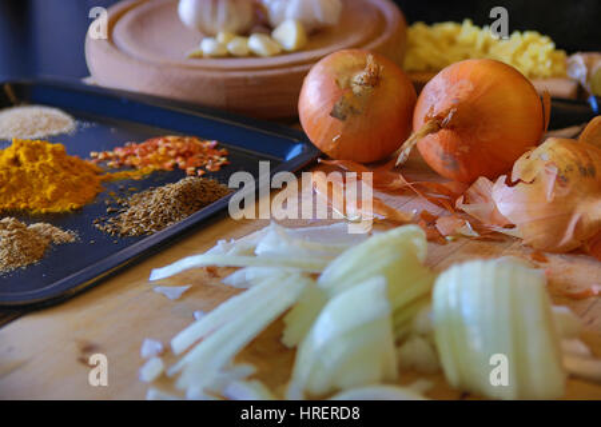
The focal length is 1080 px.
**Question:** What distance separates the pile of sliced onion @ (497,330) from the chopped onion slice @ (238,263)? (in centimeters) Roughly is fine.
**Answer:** ~11 cm

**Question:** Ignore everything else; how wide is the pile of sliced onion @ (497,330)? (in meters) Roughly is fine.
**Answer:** ~0.05 m

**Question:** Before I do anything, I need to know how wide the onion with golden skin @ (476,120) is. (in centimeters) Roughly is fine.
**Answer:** ~7 cm

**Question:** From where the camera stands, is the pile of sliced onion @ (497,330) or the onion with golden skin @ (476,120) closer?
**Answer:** The pile of sliced onion

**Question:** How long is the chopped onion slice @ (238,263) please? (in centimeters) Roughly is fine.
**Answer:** ~7 cm

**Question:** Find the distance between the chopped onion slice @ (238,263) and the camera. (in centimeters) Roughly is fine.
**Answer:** ~45 cm

